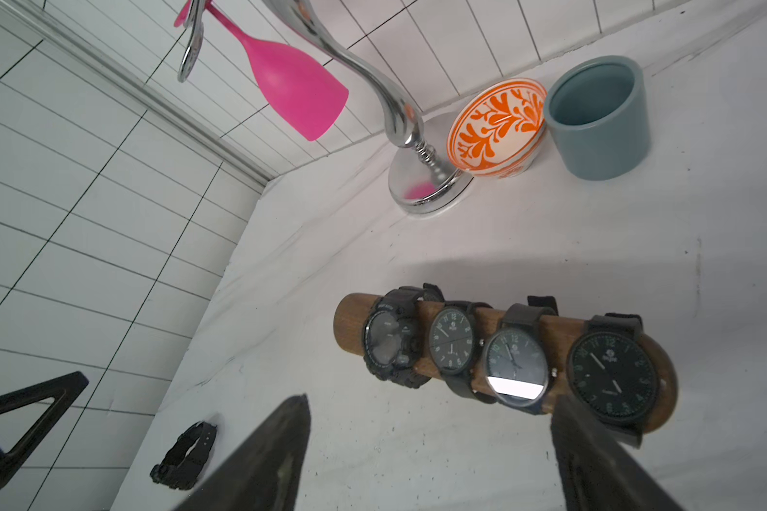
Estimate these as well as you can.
Of right or left, which half of the picture contains the blue-grey cup? right
From the camera's view, is the claim 'the watch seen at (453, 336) is not left of the blue-grey cup' mistaken? yes
